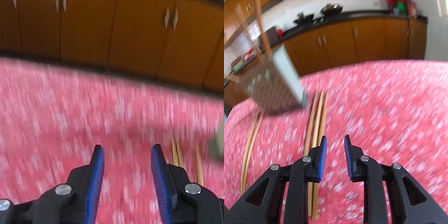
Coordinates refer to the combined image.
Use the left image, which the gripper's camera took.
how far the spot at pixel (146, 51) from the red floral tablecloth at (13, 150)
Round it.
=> About 128 cm apart.
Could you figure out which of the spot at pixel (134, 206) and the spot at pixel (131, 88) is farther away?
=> The spot at pixel (131, 88) lies farther out.
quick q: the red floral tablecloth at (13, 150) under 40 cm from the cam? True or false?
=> True.
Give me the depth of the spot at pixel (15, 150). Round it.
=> I'd estimate 24 cm.
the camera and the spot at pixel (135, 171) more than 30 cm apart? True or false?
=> False.
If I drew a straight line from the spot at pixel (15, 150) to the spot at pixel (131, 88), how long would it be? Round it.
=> I get 23 cm.
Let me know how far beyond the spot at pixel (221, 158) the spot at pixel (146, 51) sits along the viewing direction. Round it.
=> Estimated 112 cm.
